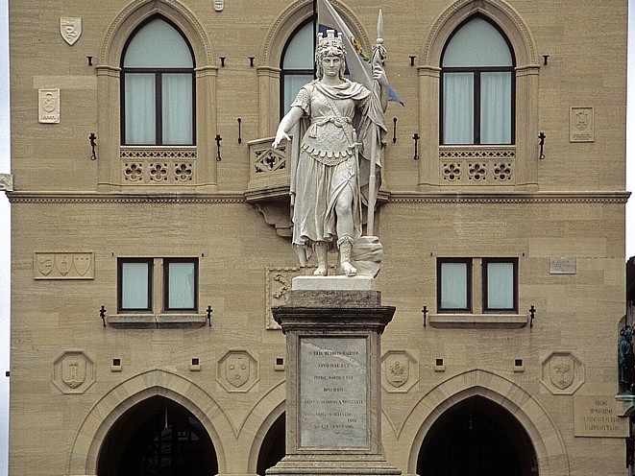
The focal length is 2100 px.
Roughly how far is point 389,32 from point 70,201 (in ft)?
24.4

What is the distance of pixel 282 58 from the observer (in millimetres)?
43467

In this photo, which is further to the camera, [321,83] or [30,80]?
[30,80]

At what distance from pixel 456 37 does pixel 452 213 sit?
12.1 feet

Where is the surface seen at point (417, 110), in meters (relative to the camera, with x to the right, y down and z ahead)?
(2.06, -2.63, 43.29)

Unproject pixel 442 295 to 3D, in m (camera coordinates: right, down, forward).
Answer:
(2.57, 1.17, 43.07)

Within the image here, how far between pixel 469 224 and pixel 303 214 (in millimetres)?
16357

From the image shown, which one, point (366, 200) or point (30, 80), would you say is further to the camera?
point (30, 80)

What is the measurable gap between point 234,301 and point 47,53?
647 cm

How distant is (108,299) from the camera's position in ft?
141

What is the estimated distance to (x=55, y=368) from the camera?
42.9m

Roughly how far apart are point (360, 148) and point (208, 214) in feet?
53.2

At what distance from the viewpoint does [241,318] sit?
141 feet

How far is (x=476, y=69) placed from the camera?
4341 cm

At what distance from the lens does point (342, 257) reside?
88.0ft

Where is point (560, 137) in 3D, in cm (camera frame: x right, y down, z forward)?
(500, -206, 4314)

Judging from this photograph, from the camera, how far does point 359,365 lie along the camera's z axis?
2628 centimetres

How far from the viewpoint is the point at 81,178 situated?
141 feet

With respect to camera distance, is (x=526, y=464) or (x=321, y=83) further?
(x=526, y=464)

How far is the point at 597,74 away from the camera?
43.2 meters

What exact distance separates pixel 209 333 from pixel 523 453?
303 inches
